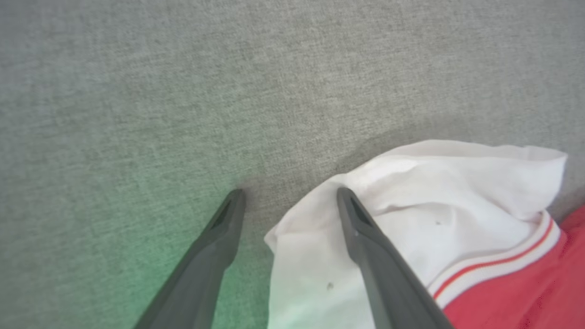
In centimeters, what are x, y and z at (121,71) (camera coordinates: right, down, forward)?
(-6.7, -3.7, 8.9)

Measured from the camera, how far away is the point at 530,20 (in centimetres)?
11.9

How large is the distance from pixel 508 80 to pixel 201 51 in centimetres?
15.4

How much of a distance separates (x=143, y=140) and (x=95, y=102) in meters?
0.024

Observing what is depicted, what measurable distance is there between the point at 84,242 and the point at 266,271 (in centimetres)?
7.5

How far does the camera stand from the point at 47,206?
8.9 centimetres

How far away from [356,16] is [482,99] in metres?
0.077

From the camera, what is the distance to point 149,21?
3.52 inches

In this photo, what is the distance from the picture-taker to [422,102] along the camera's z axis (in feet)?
0.355

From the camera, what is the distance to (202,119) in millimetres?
94

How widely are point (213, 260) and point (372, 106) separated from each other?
0.088 m

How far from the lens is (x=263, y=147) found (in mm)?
98

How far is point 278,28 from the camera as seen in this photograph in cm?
9.7

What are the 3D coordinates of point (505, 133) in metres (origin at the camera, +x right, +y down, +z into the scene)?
(0.112, -0.016, 0.117)

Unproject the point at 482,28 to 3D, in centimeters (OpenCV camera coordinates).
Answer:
(9.9, -7.1, 11.3)

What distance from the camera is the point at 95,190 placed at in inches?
3.58

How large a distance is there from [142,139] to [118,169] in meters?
0.015

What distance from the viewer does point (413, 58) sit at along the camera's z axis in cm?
10.7
